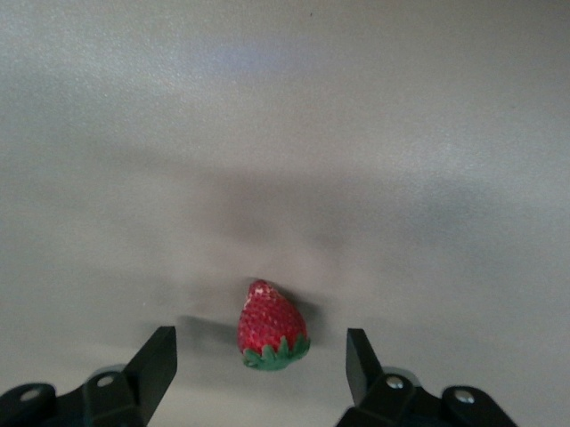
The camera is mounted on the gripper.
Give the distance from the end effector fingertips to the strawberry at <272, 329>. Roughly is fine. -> My estimate: 0.03 metres.
